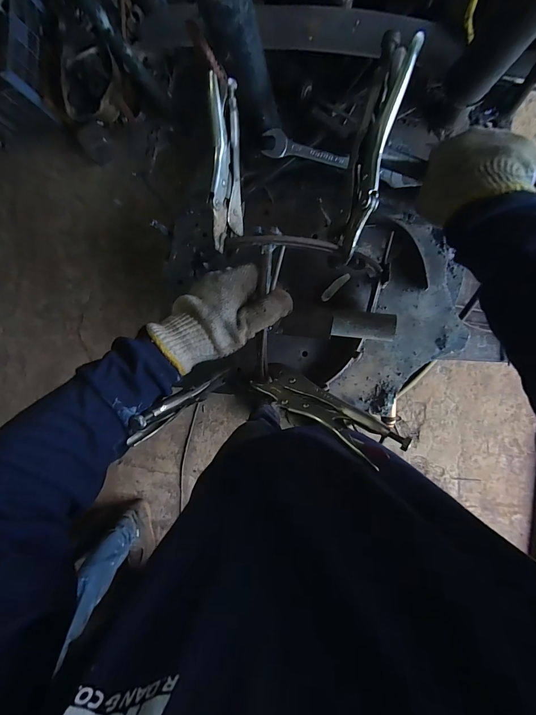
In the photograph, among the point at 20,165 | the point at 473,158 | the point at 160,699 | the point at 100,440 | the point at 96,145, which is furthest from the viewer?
the point at 20,165

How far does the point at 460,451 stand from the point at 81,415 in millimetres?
1299

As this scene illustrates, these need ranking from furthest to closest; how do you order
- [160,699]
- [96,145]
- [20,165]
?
[20,165] > [96,145] > [160,699]

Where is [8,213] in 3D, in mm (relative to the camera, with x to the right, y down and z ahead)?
(-1268, -704, 1575)

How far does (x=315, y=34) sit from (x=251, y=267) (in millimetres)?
323

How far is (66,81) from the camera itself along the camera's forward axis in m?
1.286

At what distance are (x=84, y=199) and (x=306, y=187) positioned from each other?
4.418ft

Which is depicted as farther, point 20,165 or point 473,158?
point 20,165

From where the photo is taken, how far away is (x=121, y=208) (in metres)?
1.472

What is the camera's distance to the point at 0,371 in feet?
5.064

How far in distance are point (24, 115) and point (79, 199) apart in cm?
50.1

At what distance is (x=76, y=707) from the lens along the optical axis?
15.2 cm

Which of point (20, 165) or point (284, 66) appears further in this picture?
point (20, 165)

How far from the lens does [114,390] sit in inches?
10.99

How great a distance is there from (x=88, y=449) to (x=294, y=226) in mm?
373

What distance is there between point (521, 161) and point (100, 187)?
158.7 centimetres

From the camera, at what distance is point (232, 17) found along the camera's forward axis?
0.982 feet

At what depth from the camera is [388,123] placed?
31.5 centimetres

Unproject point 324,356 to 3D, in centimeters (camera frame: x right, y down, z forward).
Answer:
(7.7, -0.1, 43.4)

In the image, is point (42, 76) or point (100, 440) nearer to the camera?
point (100, 440)

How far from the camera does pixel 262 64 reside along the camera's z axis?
1.190ft

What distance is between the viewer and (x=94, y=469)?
0.280 metres

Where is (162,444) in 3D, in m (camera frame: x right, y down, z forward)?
(-0.465, 0.385, 1.427)
